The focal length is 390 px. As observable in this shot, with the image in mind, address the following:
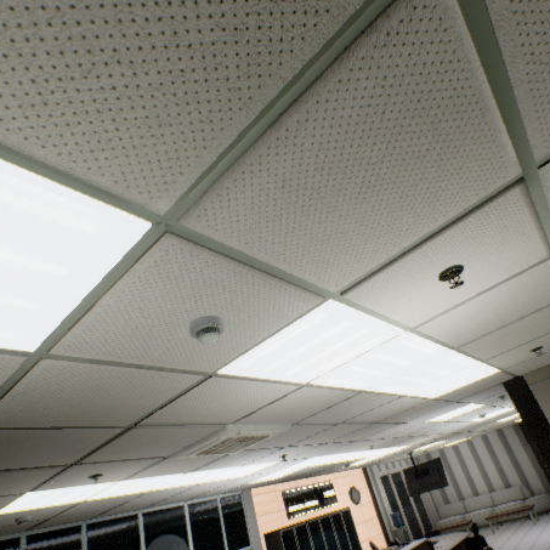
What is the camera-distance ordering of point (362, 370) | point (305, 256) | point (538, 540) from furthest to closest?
point (538, 540), point (362, 370), point (305, 256)

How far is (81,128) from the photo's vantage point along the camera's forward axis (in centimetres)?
101

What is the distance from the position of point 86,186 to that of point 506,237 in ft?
6.16

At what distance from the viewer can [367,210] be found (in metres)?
1.51

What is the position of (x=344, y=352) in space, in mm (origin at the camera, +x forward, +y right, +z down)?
(2758, 508, 575)

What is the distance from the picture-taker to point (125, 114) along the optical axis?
1.01 metres

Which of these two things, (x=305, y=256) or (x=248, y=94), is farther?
(x=305, y=256)

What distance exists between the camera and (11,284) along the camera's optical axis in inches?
54.4

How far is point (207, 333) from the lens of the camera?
1.84 metres

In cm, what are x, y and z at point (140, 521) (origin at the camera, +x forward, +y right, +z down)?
(723, -264, 484)

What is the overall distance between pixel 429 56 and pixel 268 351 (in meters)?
1.75

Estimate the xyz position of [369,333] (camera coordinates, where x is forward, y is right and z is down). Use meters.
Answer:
(2.57, 0.64, 0.40)

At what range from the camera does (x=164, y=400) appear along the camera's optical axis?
8.70 feet

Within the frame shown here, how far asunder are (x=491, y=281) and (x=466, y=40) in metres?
1.67

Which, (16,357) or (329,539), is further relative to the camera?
(329,539)

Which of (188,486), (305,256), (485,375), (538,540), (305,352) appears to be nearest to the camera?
(305,256)

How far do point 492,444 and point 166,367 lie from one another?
691 inches

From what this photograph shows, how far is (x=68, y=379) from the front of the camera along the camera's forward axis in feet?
6.73

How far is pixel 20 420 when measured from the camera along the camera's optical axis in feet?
7.66

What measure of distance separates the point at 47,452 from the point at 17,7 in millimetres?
3128

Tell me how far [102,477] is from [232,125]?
4423mm

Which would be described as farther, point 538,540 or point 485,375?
point 538,540

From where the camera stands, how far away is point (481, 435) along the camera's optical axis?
15.5 m
